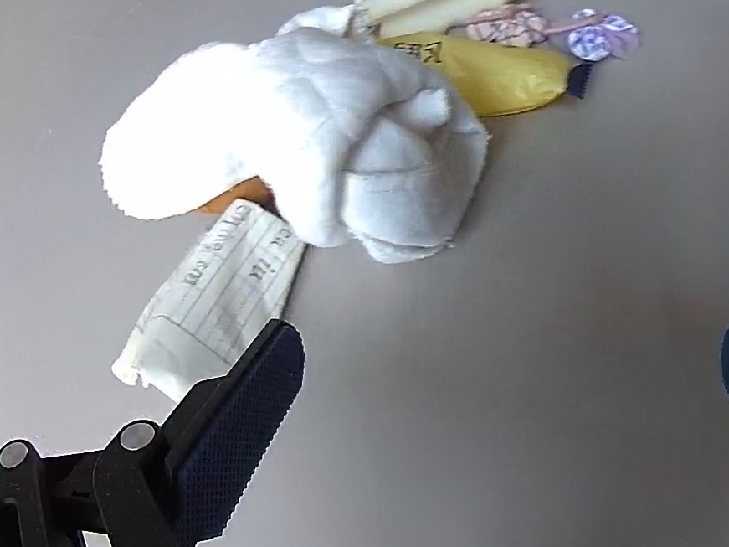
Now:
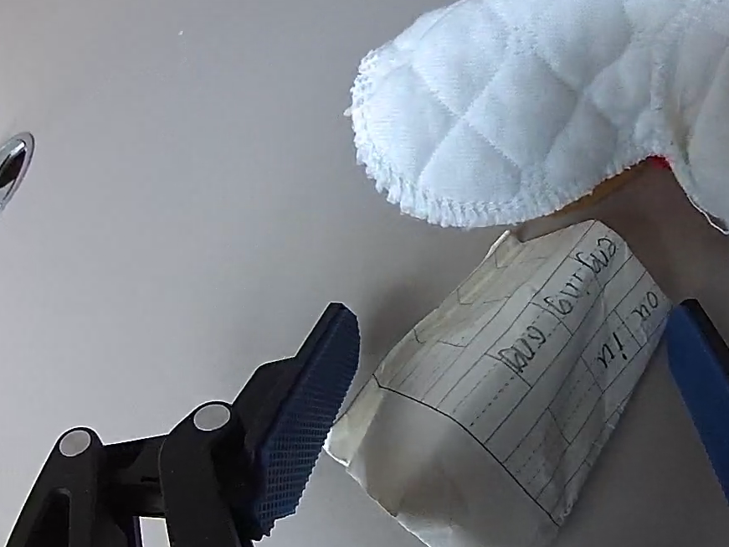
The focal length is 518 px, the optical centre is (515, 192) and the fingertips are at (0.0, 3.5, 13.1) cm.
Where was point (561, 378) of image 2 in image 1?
[222, 286]
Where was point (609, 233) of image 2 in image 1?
[245, 203]
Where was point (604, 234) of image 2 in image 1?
[241, 204]
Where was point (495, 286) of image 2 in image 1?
[191, 249]
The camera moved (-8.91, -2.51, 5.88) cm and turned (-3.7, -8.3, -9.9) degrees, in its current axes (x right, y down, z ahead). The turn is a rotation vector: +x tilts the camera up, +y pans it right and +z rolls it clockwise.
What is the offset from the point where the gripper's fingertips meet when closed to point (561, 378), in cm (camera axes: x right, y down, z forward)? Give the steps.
Same point in image 1: (222, 286)
Lens distortion: too large to triangulate
Estimated depth ≈ 10.0 cm
Right of the camera ≈ 0.9 cm
Down from the camera ≈ 3.8 cm
Offset = (right, down, depth) − fingertips = (0.9, 3.8, 10.0) − (0.0, 3.5, 13.1) = (0.9, 0.3, -3.1) cm
Would the fingertips close on that exact spot? maybe
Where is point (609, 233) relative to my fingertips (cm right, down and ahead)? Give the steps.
Same point in image 1: (245, 203)
Lens distortion: too large to triangulate
Estimated depth ≈ 11.7 cm
Right of the camera = (x − centre x) × depth / focal length = (609 − 515) × 11.7 / 518 = 2.1 cm
Down from the camera = (y − centre y) × depth / focal length = (233 − 192) × 11.7 / 518 = 0.9 cm
Offset = (right, down, depth) − fingertips = (2.1, 0.9, 11.7) − (0.0, 3.5, 13.1) = (2.1, -2.6, -1.4) cm
Would the fingertips close on that exact spot? no
